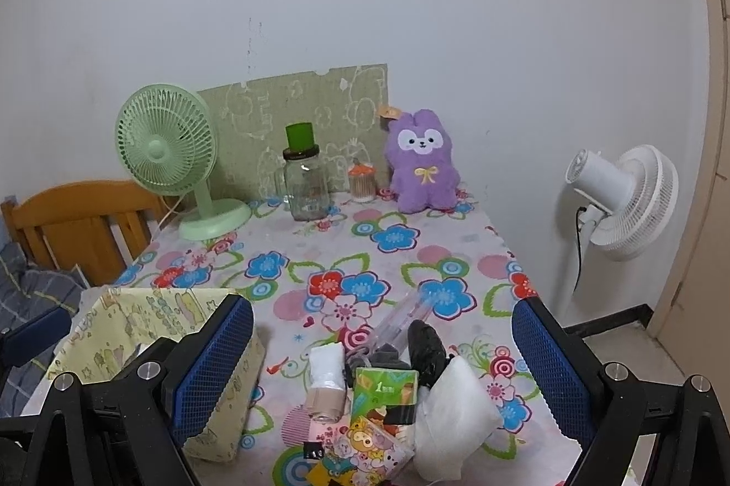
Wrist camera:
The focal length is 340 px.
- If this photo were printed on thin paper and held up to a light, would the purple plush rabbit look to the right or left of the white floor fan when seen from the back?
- Right
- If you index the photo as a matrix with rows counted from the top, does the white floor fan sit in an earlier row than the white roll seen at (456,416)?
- Yes
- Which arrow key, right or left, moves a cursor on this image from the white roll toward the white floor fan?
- Right
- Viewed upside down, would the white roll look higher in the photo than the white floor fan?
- Yes
